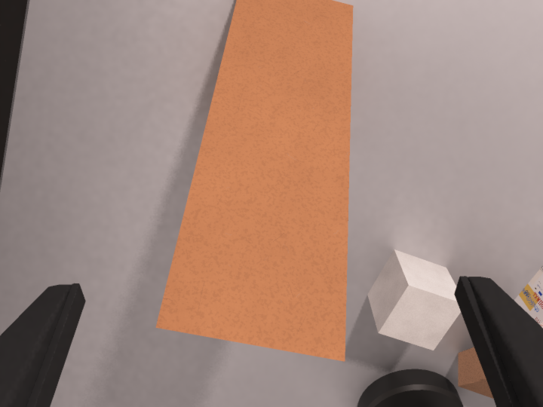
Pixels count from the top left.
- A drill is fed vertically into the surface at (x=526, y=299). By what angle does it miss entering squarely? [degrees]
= 90
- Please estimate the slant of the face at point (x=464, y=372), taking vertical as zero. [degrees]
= 0
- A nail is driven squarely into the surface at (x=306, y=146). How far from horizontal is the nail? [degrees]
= 28
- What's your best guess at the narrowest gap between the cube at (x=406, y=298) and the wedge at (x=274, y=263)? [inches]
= 3.9
